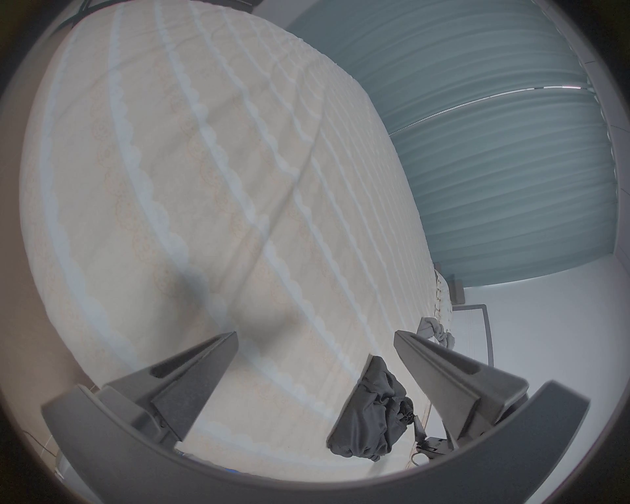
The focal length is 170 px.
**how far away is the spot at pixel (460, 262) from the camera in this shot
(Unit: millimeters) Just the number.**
1396

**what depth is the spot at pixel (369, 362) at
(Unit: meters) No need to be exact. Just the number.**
0.28

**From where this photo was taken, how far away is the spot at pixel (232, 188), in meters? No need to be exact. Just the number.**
0.15

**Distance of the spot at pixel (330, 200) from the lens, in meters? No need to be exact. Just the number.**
0.26

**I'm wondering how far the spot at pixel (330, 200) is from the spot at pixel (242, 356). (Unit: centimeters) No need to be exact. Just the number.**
23

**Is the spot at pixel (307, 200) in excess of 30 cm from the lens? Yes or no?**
no

